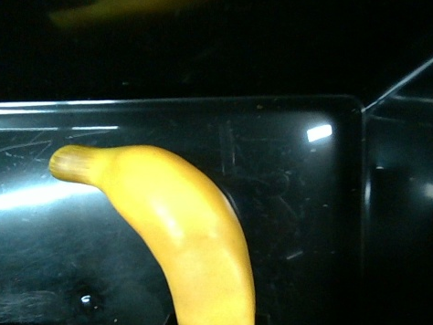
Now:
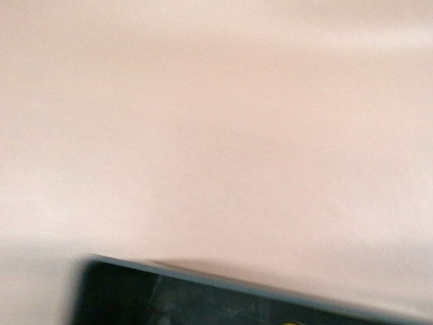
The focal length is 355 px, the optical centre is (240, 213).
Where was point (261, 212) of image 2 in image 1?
out of view
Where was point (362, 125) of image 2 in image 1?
out of view
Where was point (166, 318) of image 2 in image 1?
out of view
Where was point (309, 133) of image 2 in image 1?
out of view
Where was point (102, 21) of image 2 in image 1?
out of view
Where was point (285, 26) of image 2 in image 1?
out of view
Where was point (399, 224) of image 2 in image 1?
out of view
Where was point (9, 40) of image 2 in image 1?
out of view
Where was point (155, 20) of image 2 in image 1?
out of view
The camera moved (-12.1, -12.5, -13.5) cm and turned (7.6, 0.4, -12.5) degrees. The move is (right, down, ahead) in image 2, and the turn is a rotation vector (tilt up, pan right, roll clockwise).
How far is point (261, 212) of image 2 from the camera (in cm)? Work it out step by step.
Same point in image 1: out of view, so can't triangulate
Estimated depth ≈ 33.4 cm
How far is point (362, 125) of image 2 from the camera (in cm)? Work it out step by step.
Same point in image 1: out of view, so can't triangulate
Estimated depth ≈ 33.6 cm
